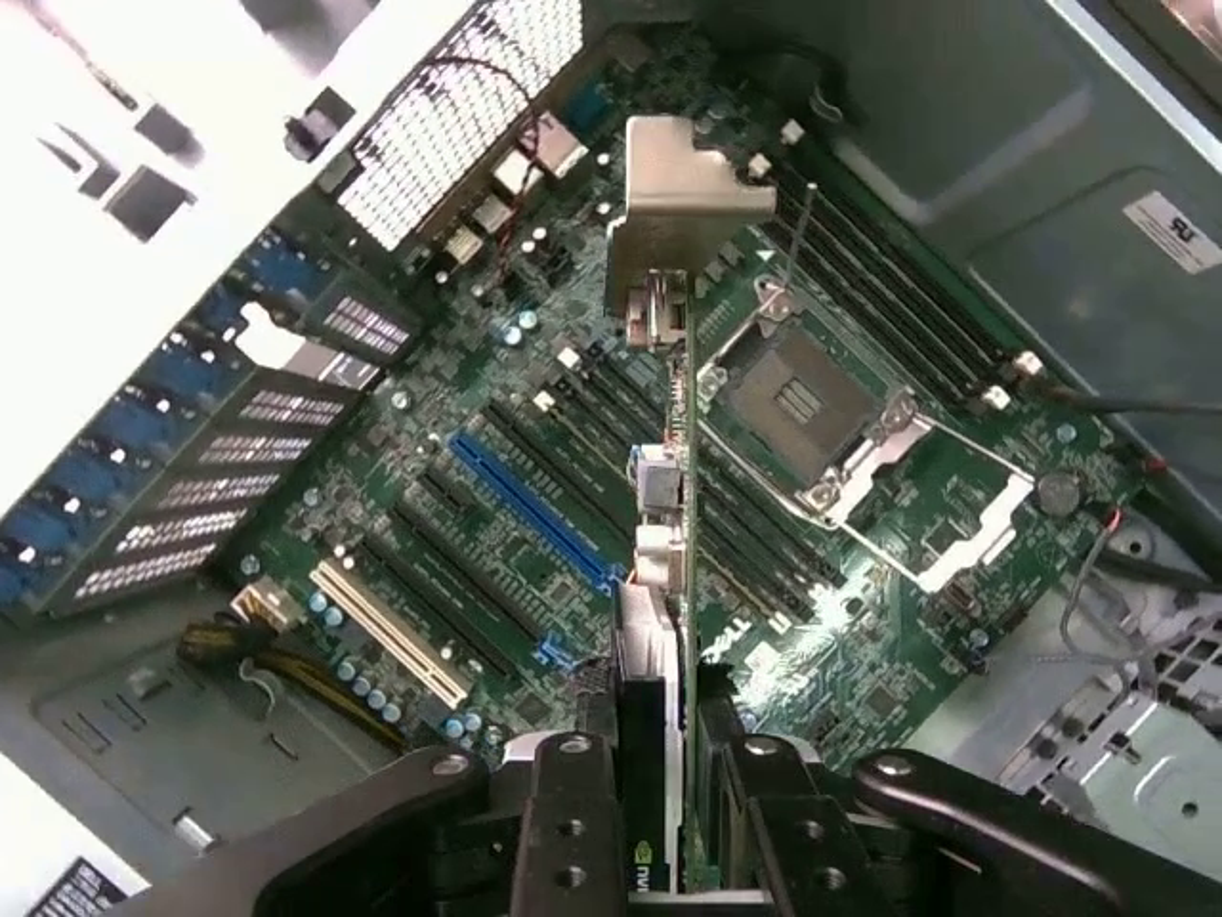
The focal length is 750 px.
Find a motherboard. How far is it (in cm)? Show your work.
Pixel: (451, 535)
Edges: (412, 253), (917, 725)
Size in pixels = sqrt((917 - 412)**2 + (725 - 253)**2) = 691 px
Actual size ~ 30.4 cm
Distance from the camera = focal length * actual size / size in pixels = 750 * 30.4 / 691 = 33.0 cm
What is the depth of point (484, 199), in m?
0.317
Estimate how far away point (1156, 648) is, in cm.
32.7
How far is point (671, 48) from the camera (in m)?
0.333
